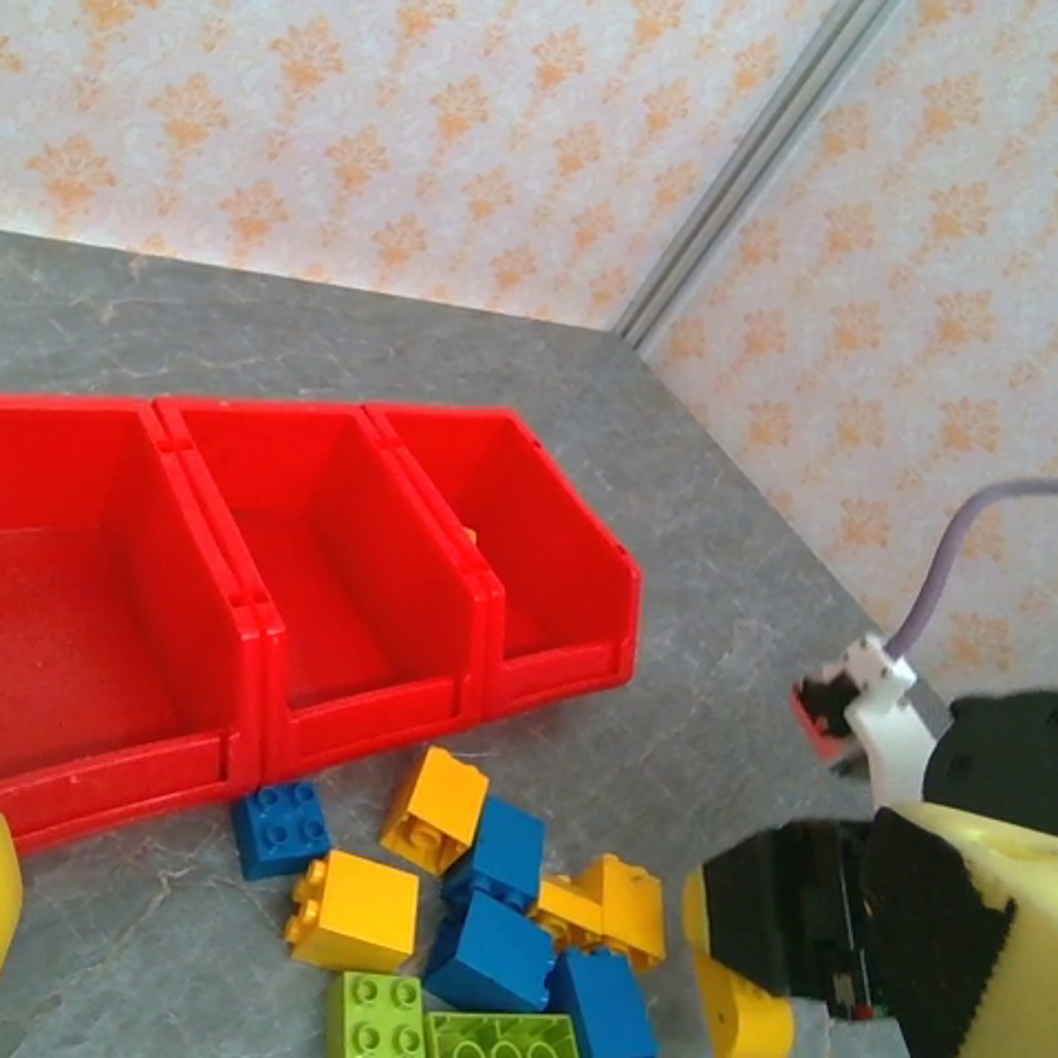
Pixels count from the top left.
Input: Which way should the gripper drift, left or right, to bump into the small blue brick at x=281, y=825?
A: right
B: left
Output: B
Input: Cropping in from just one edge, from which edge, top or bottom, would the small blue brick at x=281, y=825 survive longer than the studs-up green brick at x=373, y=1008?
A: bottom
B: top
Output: A
